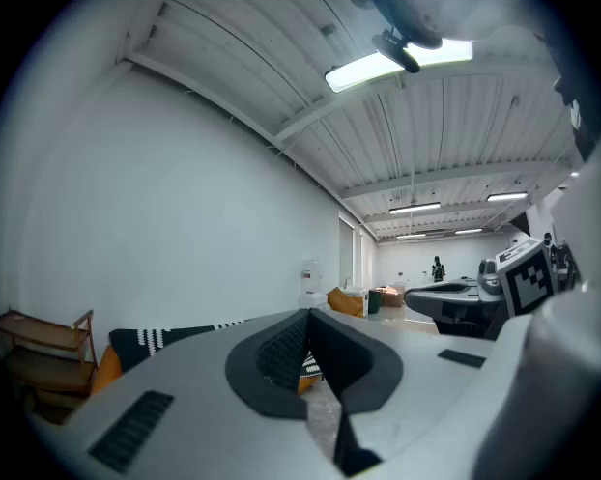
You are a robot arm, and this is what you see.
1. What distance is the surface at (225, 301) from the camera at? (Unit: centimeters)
115 centimeters.
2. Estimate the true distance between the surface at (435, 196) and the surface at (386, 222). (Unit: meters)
1.77 meters.
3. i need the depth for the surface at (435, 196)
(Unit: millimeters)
2531 millimeters.
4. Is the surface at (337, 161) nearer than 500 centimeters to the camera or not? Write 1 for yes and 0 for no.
1
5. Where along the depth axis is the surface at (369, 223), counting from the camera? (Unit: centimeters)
415 centimeters.
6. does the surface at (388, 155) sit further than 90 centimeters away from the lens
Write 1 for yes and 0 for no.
1
